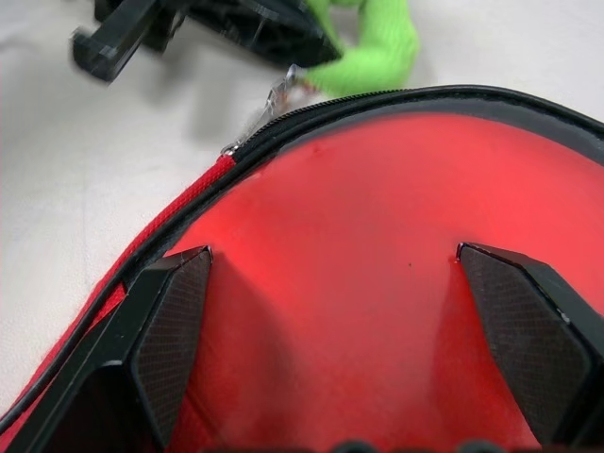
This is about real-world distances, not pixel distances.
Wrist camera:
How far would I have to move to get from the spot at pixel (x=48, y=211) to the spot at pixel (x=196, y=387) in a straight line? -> 9 centimeters
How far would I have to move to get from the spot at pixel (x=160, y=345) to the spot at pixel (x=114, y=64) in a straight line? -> 10 centimeters
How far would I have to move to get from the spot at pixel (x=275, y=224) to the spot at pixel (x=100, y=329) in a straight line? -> 5 centimeters
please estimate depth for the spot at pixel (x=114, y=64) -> 12 centimeters
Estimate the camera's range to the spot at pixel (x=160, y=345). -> 7 centimeters
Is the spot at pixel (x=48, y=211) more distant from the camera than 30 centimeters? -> No
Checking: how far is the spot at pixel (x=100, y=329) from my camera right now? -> 6 centimeters
